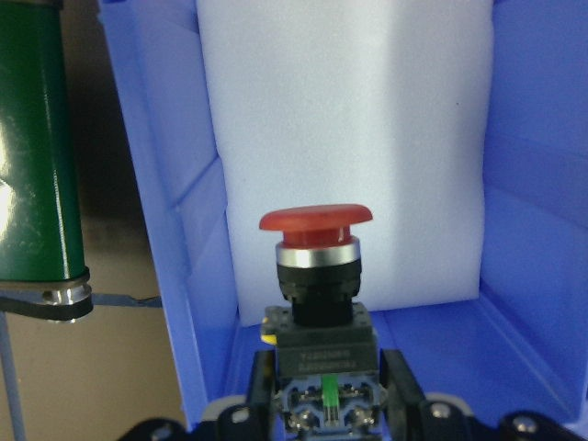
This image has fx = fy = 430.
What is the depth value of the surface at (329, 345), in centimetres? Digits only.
14
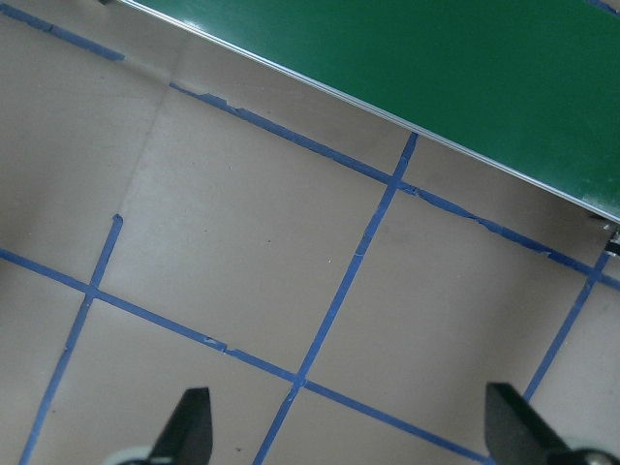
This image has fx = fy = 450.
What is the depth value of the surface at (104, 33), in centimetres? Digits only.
45
